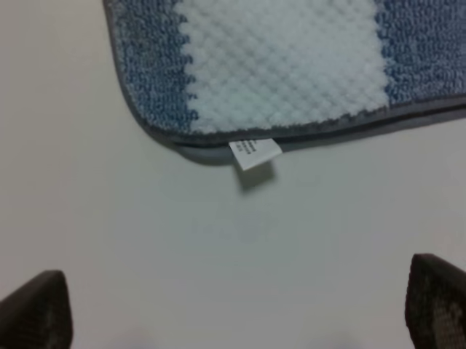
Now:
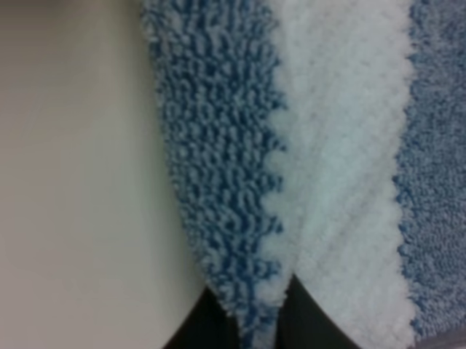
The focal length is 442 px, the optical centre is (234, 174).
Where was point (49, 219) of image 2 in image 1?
[0, 75]
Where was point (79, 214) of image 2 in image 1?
[26, 69]
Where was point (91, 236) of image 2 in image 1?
[39, 87]
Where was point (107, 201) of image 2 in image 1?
[47, 55]
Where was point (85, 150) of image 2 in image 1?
[22, 12]
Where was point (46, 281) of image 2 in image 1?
[6, 129]
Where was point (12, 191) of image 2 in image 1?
out of view
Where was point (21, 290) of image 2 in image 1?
out of view
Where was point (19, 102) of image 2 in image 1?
out of view
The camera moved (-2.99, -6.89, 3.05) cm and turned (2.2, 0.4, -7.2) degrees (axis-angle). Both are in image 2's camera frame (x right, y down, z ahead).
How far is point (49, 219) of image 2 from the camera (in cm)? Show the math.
Match in image 1: (0, 75)
Lens distortion: small
Without the rotation = (0, 75) rotated by (-2.2, -0.4, 7.2) degrees = (11, 64)
Disparity in y = 64 - 219 = -155 px
Pixels from centre = 64 - 174 = -110 px
Depth = (focal length × move down - pixels from centre × move ahead) / disparity = (442 × (-6.89) - (-110) × 3.05) / (-155) = (-3045.38 - (-335.5)) / (-155) = -2709.88 / (-155) = 17.5 cm
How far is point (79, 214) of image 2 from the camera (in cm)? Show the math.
Match in image 1: (26, 69)
Lens distortion: small
Without the rotation = (26, 69) rotated by (-2.2, -0.4, 7.2) degrees = (38, 61)
Disparity in y = 61 - 214 = -153 px
Pixels from centre = 61 - 174 = -113 px
Depth = (focal length × move down - pixels from centre × move ahead) / disparity = (442 × (-6.89) - (-113) × 3.05) / (-153) = (-3045.38 - (-344.65)) / (-153) = -2700.73 / (-153) = 17.7 cm
